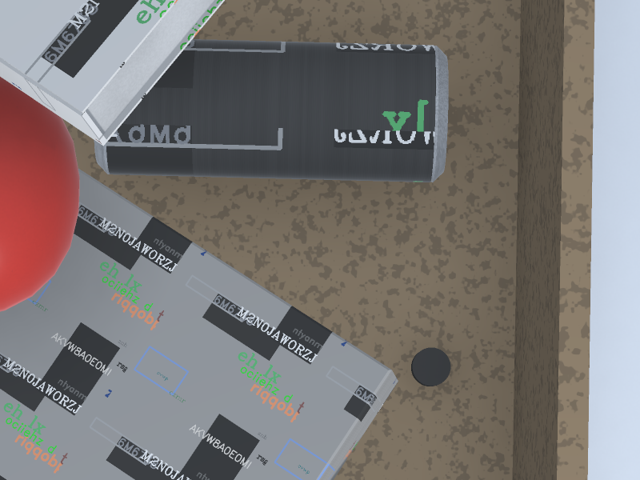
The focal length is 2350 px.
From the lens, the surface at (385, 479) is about 92.7 cm away.
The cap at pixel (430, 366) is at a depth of 91.8 cm.
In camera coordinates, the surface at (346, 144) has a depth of 89.0 cm.
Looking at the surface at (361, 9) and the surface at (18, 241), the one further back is the surface at (361, 9).
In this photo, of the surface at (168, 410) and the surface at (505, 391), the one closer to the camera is the surface at (168, 410).
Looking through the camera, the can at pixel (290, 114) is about 88.6 cm away.
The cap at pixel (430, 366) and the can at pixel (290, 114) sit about 11.6 cm from each other.
